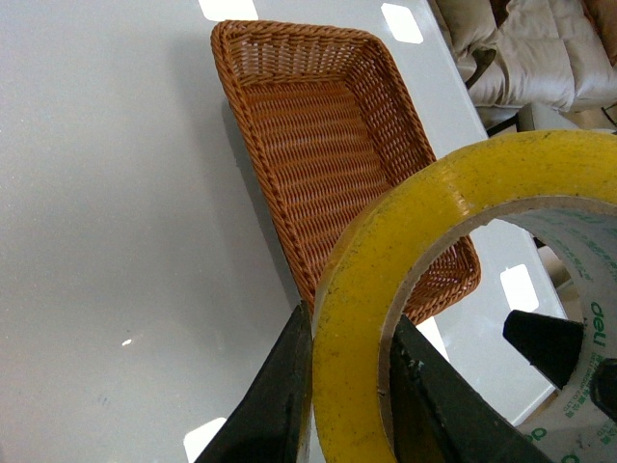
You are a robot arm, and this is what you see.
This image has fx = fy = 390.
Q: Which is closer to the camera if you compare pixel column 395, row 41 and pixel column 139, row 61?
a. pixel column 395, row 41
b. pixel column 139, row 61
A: b.
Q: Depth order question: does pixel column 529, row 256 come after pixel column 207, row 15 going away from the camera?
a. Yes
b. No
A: a.
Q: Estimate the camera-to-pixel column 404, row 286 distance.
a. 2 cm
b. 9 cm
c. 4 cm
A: b.
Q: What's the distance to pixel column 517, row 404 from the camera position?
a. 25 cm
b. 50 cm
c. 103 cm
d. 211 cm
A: b.
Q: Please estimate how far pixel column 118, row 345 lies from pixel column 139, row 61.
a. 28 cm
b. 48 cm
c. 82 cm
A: a.
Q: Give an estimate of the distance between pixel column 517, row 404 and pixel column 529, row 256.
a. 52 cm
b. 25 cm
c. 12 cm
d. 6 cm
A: b.
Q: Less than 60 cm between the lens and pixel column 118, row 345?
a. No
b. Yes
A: b.
